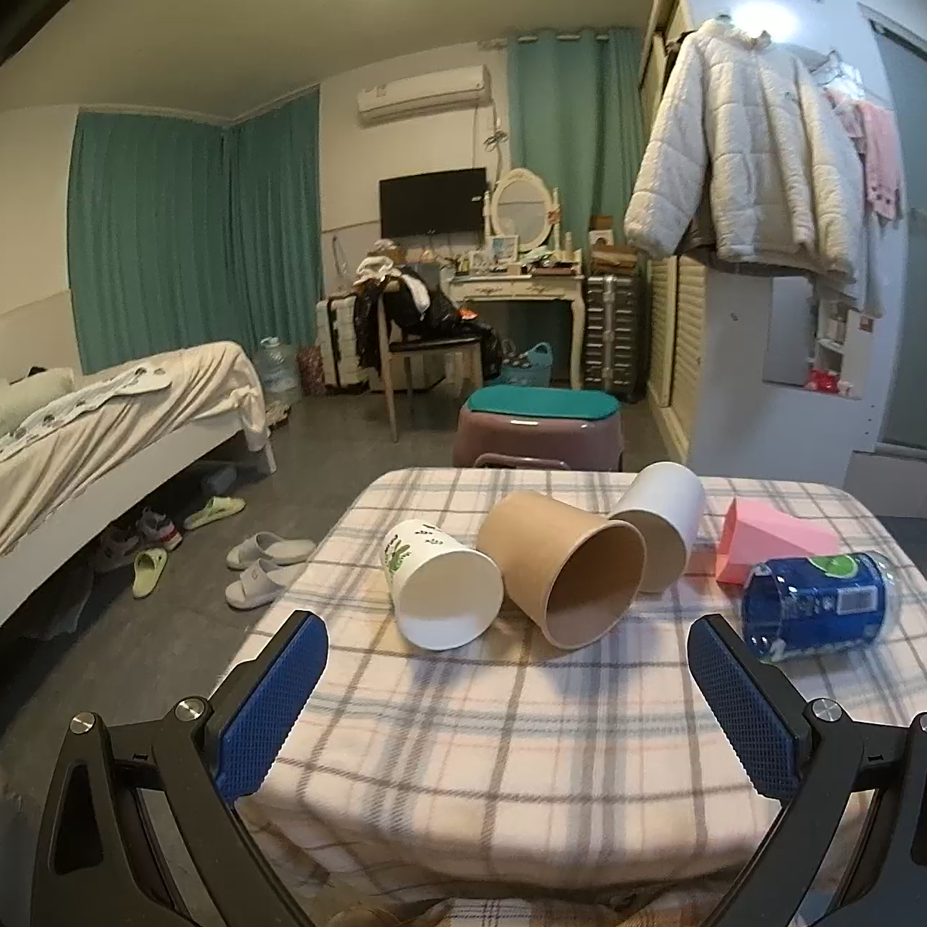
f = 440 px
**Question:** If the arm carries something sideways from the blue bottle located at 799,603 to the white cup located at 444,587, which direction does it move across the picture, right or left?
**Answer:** left

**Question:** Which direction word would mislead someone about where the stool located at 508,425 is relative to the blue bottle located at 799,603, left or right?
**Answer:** right

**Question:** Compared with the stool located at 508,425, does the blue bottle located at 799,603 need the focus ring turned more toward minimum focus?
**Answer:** yes

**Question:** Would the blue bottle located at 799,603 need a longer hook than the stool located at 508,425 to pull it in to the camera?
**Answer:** no

